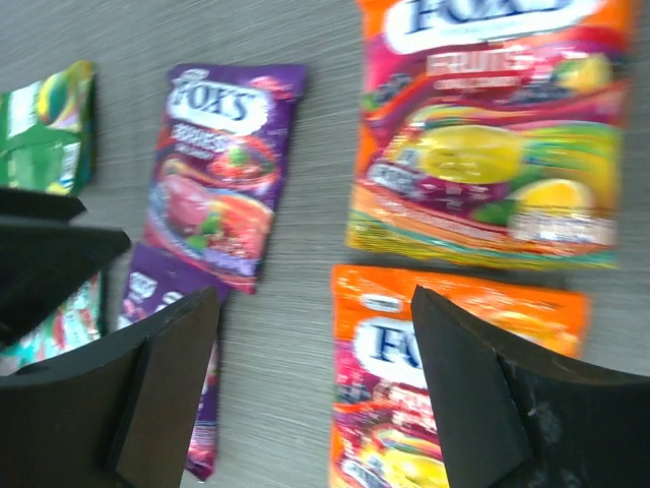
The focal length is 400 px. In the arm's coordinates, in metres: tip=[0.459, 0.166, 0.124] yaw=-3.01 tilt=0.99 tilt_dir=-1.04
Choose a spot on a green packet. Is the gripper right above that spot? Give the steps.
Green packet: at (46, 116)
Spot straight below the gripper: (402, 279)
Offset right in the picture: about -0.361 m
Offset up in the picture: about 0.153 m
Picture right, in the arm's axes = (cos(yaw), sin(yaw)) = (cos(-3.01), sin(-3.01)) = (-0.991, -0.131)
Picture up, in the arm's axes = (-sin(yaw), cos(yaw)) = (0.131, -0.991)
Move = offset right * picture right + offset up * picture up = -0.361 * (-0.991, -0.131) + 0.153 * (0.131, -0.991) = (0.378, -0.104) m
Goal = tip + move = (0.459, 0.166) + (0.378, -0.104) = (0.837, 0.062) m
Length of the move = sqrt(0.378^2 + (-0.104)^2) = 0.392 m
Lined up (within 0.02 m)? 0.392 >= 0.02, so no
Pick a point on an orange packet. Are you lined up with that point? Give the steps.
Orange packet: at (384, 434)
Spot straight below the gripper: (402, 279)
Offset right in the picture: about -0.009 m
Offset up in the picture: about -0.091 m
Picture right, in the arm's axes = (cos(yaw), sin(yaw)) = (cos(-3.01), sin(-3.01)) = (-0.991, -0.131)
Picture up, in the arm's axes = (-sin(yaw), cos(yaw)) = (0.131, -0.991)
Move = offset right * picture right + offset up * picture up = -0.009 * (-0.991, -0.131) + (-0.091) * (0.131, -0.991) = (-0.003, 0.091) m
Goal = tip + move = (0.459, 0.166) + (-0.003, 0.091) = (0.456, 0.257) m
Length of the move = sqrt((-0.003)^2 + 0.091^2) = 0.091 m
Lined up (within 0.02 m)? 0.091 >= 0.02, so no
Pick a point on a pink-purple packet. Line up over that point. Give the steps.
Pink-purple packet: at (158, 280)
Spot straight below the gripper: (402, 279)
Offset right in the picture: about -0.216 m
Offset up in the picture: about -0.008 m
Picture right, in the arm's axes = (cos(yaw), sin(yaw)) = (cos(-3.01), sin(-3.01)) = (-0.991, -0.131)
Picture up, in the arm's axes = (-sin(yaw), cos(yaw)) = (0.131, -0.991)
Move = offset right * picture right + offset up * picture up = -0.216 * (-0.991, -0.131) + (-0.008) * (0.131, -0.991) = (0.213, 0.036) m
Goal = tip + move = (0.459, 0.166) + (0.213, 0.036) = (0.672, 0.202) m
Length of the move = sqrt(0.213^2 + 0.036^2) = 0.216 m
Lined up before the move (within 0.02 m)? 0.216 >= 0.02, so no
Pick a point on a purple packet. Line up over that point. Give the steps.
Purple packet: at (219, 170)
Spot straight below the gripper: (402, 279)
Offset right in the picture: about -0.134 m
Offset up in the picture: about 0.076 m
Picture right, in the arm's axes = (cos(yaw), sin(yaw)) = (cos(-3.01), sin(-3.01)) = (-0.991, -0.131)
Picture up, in the arm's axes = (-sin(yaw), cos(yaw)) = (0.131, -0.991)
Move = offset right * picture right + offset up * picture up = -0.134 * (-0.991, -0.131) + 0.076 * (0.131, -0.991) = (0.143, -0.058) m
Goal = tip + move = (0.459, 0.166) + (0.143, -0.058) = (0.602, 0.108) m
Length of the move = sqrt(0.143^2 + (-0.058)^2) = 0.154 m
Lined up before the move (within 0.02 m)? 0.154 >= 0.02, so no
